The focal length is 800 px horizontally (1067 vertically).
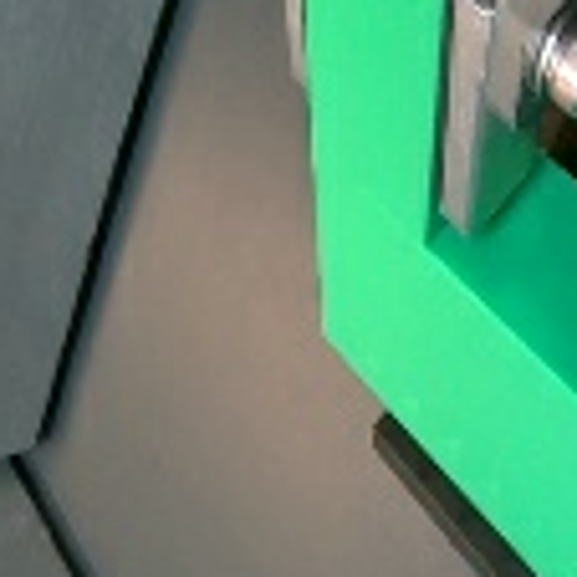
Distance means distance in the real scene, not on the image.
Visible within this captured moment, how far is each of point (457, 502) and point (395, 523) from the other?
5.5 centimetres

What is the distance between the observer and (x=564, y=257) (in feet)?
0.453

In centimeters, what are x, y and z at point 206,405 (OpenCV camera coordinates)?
(-2.8, 3.1, 28.9)

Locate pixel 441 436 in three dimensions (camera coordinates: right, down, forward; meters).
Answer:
(0.033, 0.024, 0.170)

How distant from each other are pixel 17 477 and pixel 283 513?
0.151 meters

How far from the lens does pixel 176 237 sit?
29.7 centimetres

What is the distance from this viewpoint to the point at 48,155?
0.307 m

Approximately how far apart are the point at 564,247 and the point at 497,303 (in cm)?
1.6

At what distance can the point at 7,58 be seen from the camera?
297 mm

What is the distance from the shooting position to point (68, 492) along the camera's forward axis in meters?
0.345

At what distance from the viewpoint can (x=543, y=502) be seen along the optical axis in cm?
14.9

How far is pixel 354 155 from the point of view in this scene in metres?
0.145

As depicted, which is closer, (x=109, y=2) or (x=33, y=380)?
(x=109, y=2)

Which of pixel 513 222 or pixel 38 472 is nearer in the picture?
pixel 513 222

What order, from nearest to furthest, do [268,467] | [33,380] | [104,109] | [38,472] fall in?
1. [268,467]
2. [104,109]
3. [33,380]
4. [38,472]

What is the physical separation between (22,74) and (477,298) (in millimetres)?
215

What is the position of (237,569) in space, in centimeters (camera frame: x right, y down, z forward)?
(-1.7, 7.3, 28.0)

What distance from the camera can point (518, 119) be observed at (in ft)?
0.373

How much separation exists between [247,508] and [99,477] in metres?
0.083

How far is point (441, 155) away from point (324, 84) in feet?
0.082

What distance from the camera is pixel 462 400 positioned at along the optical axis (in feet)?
0.510

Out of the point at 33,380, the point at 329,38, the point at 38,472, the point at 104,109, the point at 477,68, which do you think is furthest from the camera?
the point at 38,472

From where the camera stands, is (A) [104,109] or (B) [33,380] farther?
(B) [33,380]
